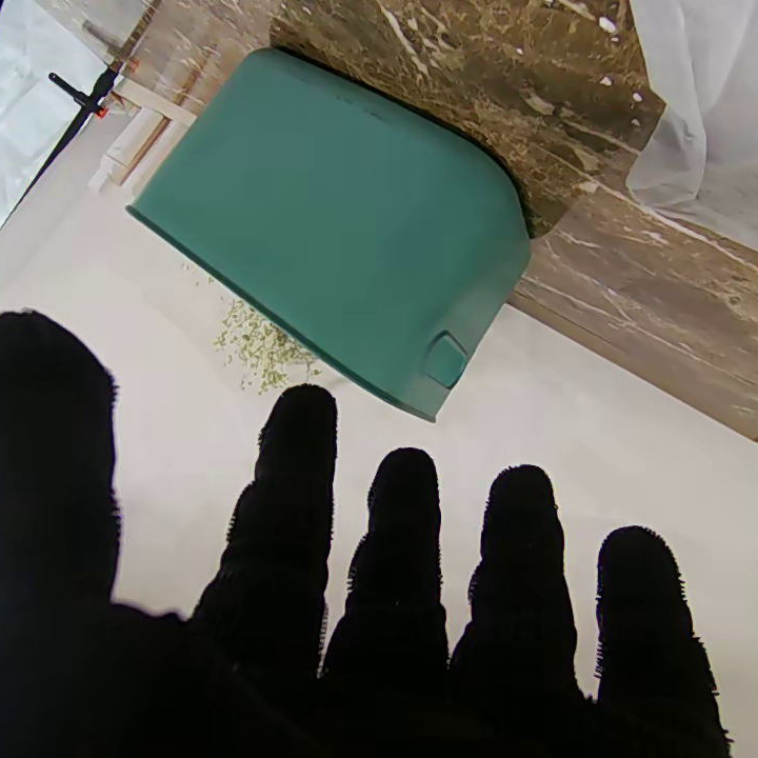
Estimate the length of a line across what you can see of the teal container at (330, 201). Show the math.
Actual size ≈ 14.2 cm
Edge pixels: (274, 322), (428, 120)
Size in the image = sqrt((428 - 274)^2 + (322 - 120)^2) = 254 px
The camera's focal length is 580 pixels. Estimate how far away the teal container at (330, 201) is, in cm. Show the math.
Distance from the camera = focal length * actual size / size in the image = 580 * 14.2 / 254 = 32.4 cm
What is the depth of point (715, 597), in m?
0.517
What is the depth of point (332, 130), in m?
0.338
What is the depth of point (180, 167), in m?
0.377
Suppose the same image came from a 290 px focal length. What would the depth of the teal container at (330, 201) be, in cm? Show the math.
Distance from the camera = focal length * actual size / size in the image = 290 * 14.2 / 254 = 16.2 cm
